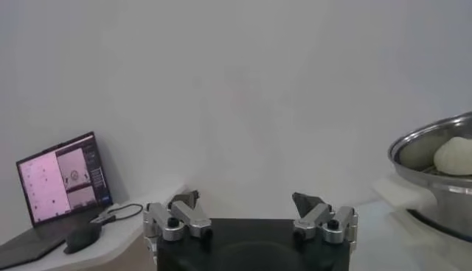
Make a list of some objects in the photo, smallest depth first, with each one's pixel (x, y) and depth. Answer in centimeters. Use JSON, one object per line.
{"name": "white steamed bun", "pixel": [454, 157], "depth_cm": 38.2}
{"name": "metal steamer pot", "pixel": [411, 155], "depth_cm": 41.9}
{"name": "black computer mouse", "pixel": [85, 236], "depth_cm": 52.0}
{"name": "laptop", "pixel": [65, 186], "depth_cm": 84.3}

